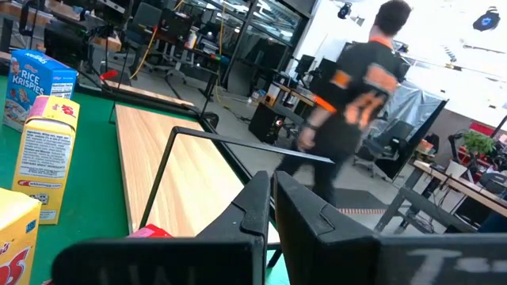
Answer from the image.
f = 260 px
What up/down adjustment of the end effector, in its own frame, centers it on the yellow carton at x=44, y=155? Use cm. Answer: It's 4.8 centimetres down.
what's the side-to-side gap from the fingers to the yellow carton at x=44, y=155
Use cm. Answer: 22.0 centimetres to the left, approximately.
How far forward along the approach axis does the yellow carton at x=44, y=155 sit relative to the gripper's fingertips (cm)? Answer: Around 13.9 centimetres to go.
